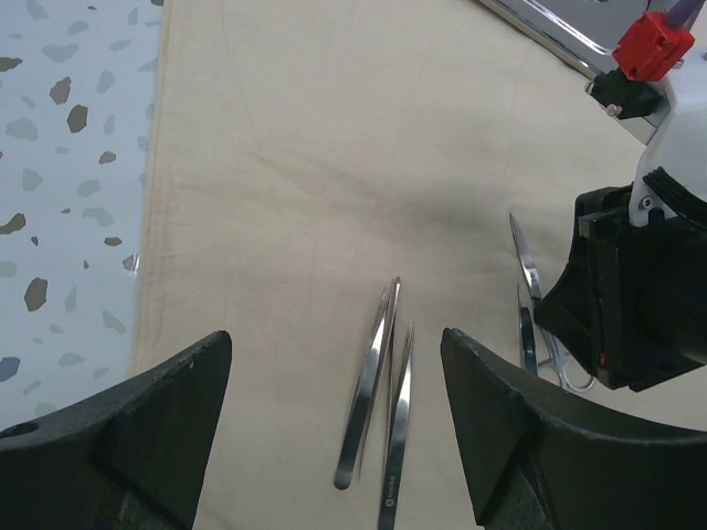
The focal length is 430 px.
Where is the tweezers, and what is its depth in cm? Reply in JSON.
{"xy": [379, 352], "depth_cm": 28.0}
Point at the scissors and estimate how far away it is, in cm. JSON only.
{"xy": [558, 363], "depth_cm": 30.1}
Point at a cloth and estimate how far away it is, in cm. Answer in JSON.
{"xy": [347, 144], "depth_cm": 30.7}
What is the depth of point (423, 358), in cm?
28.7
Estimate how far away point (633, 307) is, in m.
0.19
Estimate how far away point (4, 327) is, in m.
0.25
